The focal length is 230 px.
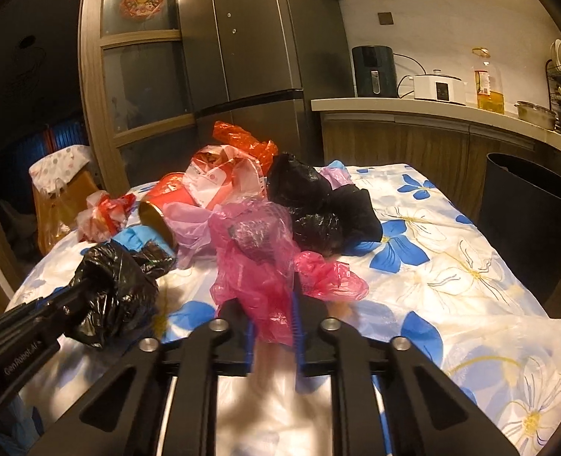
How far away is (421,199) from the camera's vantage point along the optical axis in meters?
0.318

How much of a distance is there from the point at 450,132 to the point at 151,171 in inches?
56.29

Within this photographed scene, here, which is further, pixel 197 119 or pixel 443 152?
pixel 197 119

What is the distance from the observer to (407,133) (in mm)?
703

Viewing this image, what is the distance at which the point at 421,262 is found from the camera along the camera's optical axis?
0.184m

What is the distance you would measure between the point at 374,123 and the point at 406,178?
490mm

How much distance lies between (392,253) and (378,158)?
2.454ft

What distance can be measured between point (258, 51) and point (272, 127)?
1.134ft

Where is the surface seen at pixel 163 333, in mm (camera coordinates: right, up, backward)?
(-89, -82, -148)

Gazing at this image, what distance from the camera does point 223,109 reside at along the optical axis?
1011 mm

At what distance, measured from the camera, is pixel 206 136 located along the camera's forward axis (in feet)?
3.921

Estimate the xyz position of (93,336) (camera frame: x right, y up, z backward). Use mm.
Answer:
(-114, -68, -95)

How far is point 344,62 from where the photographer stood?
1.034 metres

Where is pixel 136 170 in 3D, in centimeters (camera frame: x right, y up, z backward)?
(-77.9, 31.2, -105.6)

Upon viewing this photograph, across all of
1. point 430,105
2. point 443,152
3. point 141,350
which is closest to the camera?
point 141,350

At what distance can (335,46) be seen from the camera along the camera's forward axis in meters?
0.925

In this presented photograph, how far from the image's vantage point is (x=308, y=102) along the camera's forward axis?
842 mm

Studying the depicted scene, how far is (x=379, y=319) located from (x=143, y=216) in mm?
265

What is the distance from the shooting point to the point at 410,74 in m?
0.926

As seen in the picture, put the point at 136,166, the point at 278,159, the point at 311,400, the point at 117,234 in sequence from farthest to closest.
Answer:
the point at 136,166 > the point at 117,234 > the point at 278,159 > the point at 311,400

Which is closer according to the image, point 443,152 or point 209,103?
point 443,152

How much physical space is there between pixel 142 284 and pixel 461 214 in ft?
1.265
